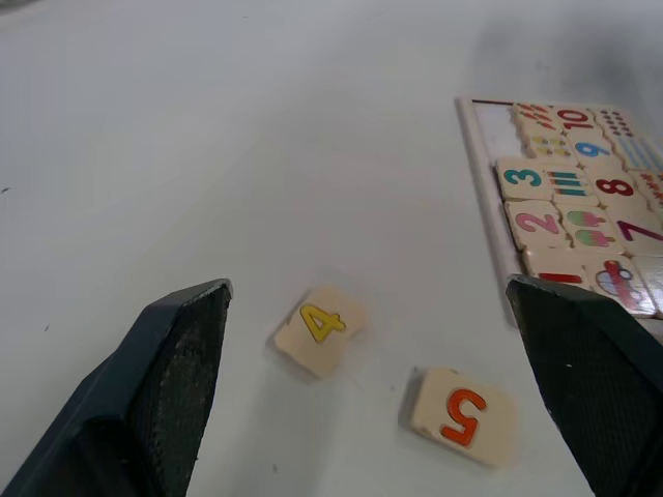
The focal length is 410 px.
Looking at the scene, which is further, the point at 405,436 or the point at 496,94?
the point at 496,94

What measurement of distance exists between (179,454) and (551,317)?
0.252 feet

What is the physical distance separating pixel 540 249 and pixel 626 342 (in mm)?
164

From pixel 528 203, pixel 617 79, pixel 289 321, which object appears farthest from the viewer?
pixel 617 79

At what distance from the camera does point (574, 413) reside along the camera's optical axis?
0.08 meters

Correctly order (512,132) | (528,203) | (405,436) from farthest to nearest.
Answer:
(512,132) → (528,203) → (405,436)

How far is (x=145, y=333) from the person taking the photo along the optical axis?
0.224ft

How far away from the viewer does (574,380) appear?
0.251 feet

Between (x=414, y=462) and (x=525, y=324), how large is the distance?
0.09 m

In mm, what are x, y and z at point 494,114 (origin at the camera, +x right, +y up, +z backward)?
(123, 99, -307)

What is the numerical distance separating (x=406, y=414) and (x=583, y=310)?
10.5 centimetres

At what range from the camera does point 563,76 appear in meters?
0.35

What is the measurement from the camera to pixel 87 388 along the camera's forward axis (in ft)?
0.20

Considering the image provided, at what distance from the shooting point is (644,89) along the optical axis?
13.44 inches

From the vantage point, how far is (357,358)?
17.7 centimetres

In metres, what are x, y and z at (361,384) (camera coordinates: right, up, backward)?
(0.012, -0.058, -0.170)

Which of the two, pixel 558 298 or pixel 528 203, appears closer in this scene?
pixel 558 298

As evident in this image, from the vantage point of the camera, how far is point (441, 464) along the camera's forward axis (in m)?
0.15

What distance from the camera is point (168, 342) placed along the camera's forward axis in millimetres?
67

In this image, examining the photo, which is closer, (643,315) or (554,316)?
(554,316)

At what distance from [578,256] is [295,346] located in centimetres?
15.6

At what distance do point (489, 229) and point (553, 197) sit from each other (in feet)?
0.17

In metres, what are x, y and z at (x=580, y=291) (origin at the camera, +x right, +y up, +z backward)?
(0.051, -0.010, -0.083)
